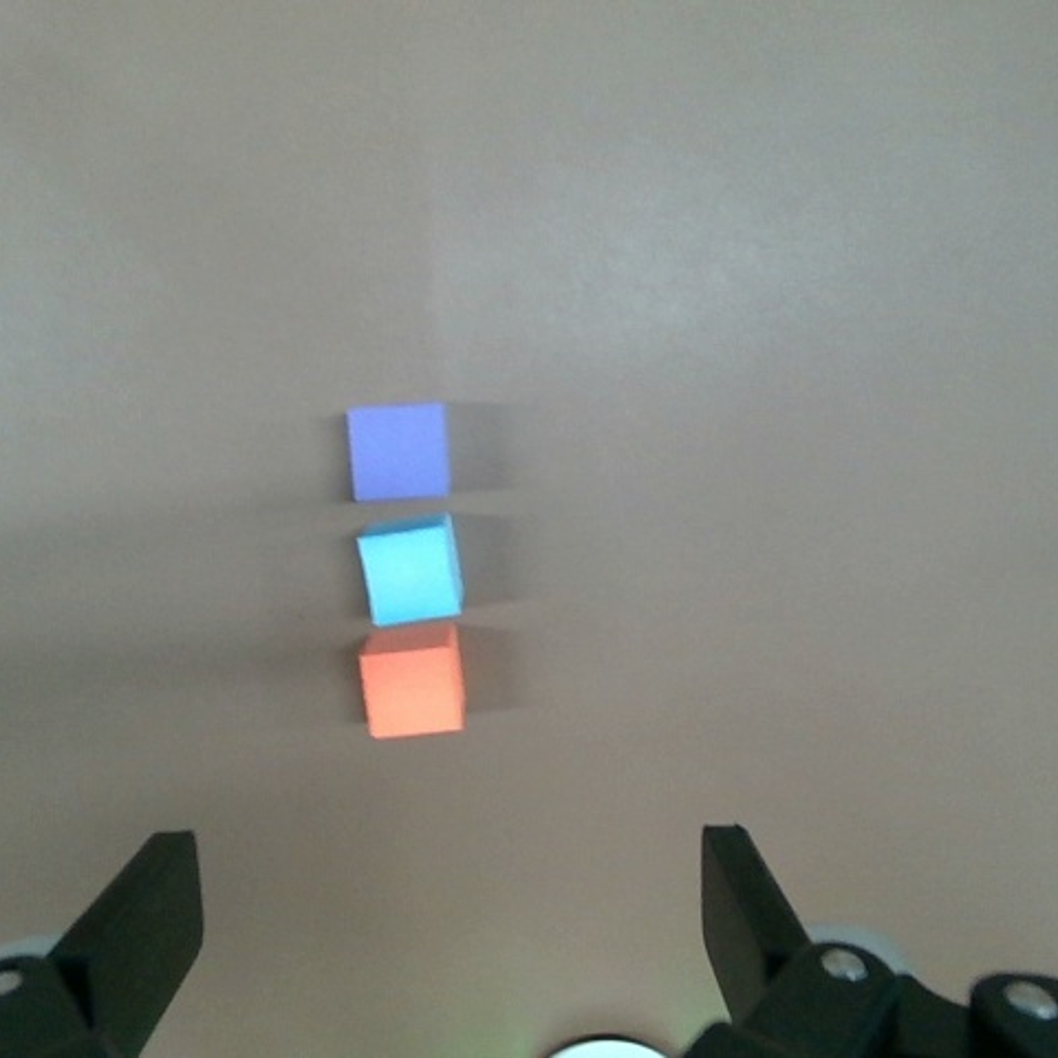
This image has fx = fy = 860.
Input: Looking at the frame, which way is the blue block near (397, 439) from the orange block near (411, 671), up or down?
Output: Up
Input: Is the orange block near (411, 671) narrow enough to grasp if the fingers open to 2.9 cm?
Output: No
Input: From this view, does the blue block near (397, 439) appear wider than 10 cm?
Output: No
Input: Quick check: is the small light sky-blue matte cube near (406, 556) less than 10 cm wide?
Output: Yes
